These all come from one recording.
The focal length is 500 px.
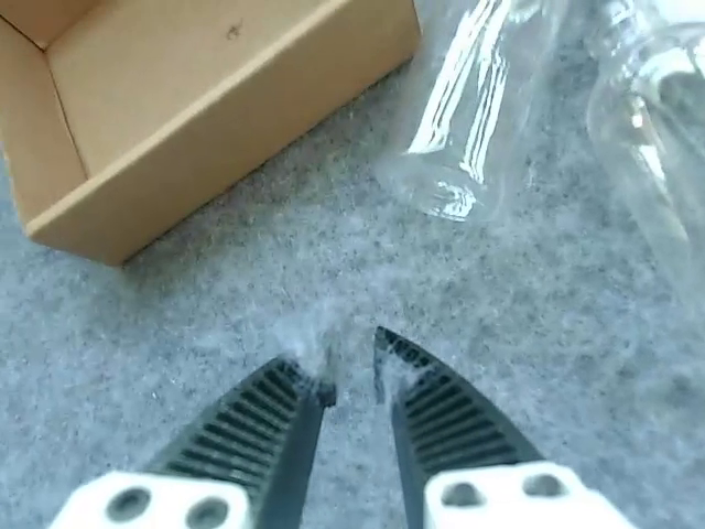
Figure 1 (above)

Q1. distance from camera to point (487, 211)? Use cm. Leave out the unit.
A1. 15.8

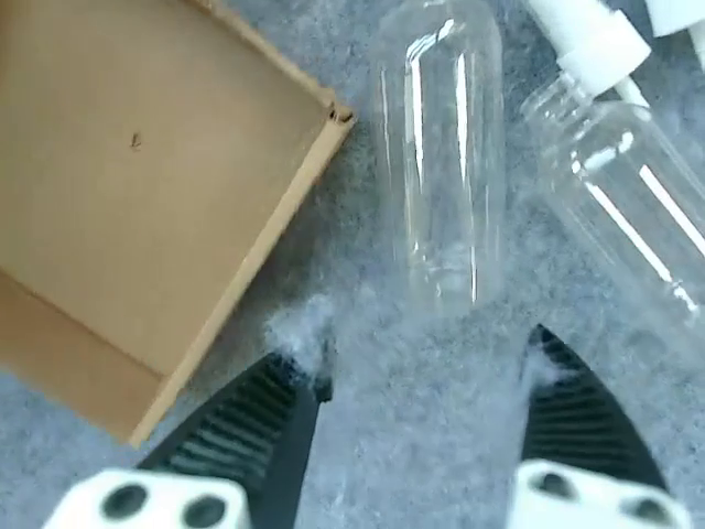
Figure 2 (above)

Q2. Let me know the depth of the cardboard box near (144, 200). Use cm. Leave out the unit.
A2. 20.3

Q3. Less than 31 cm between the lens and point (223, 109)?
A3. yes

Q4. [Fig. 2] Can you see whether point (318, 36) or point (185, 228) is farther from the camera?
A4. point (185, 228)

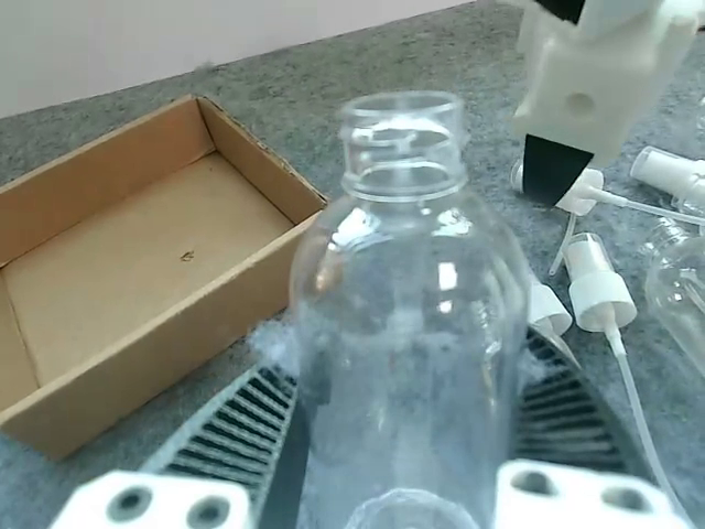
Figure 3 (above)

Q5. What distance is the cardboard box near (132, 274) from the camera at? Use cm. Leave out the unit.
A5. 27.1

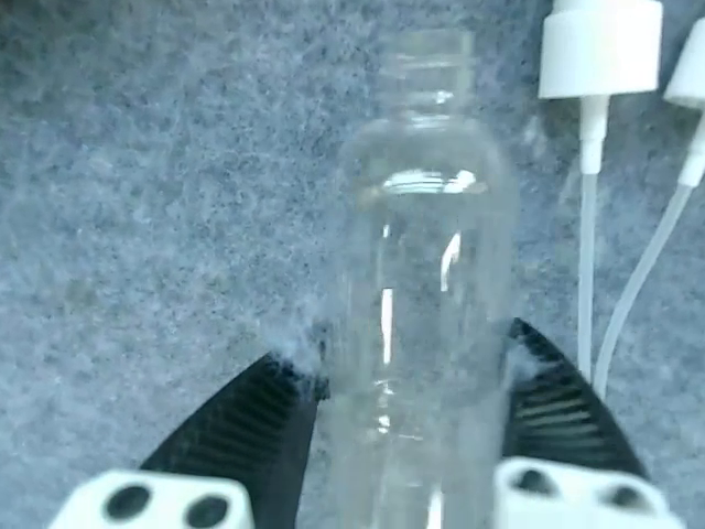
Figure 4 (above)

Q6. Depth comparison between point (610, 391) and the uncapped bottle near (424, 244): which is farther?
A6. point (610, 391)

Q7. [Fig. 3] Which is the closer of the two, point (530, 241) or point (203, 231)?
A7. point (530, 241)

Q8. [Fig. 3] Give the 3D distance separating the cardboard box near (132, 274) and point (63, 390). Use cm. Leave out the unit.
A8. 9.5

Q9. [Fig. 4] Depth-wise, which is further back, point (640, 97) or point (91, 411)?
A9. point (91, 411)

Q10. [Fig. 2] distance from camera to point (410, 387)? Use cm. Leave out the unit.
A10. 21.8

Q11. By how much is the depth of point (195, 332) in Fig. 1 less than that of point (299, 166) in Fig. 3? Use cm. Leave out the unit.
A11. 13.4

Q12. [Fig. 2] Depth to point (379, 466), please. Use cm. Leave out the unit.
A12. 23.4

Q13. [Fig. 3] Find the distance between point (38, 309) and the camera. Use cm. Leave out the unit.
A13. 26.5

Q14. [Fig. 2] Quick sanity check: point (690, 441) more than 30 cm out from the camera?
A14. no

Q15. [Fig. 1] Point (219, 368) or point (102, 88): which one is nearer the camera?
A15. point (219, 368)

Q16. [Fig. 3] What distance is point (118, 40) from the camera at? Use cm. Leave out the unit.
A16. 38.8

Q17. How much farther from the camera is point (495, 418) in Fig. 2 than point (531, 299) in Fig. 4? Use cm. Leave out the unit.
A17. 8.3

